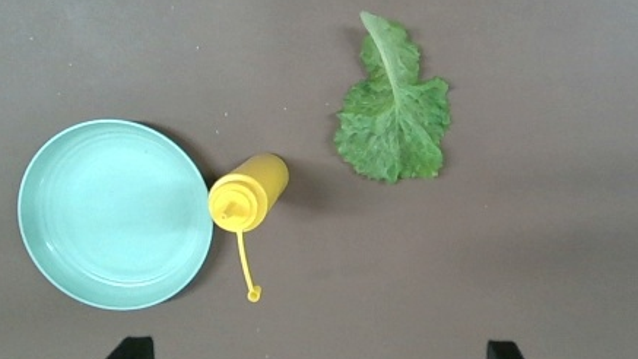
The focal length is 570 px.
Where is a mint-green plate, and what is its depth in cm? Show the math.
Pixel: (114, 215)
Opposite edges: (115, 120), (115, 308)
Span in the image = 308 - 120 = 188 px
Physical span ≈ 19.6 cm
Depth = focal length · physical span / span in the image = 570 · 19.6 / 188 = 59.4 cm
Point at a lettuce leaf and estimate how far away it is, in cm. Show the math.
Pixel: (393, 116)
Opposite edges: (380, 180), (412, 43)
Span in the image = √((412 - 380)² + (180 - 43)²) = 141 px
Physical span ≈ 14.1 cm
Depth = focal length · physical span / span in the image = 570 · 14.1 / 141 = 57.0 cm
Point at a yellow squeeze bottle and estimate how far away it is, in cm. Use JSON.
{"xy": [244, 196], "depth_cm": 43.1}
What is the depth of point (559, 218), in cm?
59.0
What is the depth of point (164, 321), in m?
0.610
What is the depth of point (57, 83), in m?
0.576
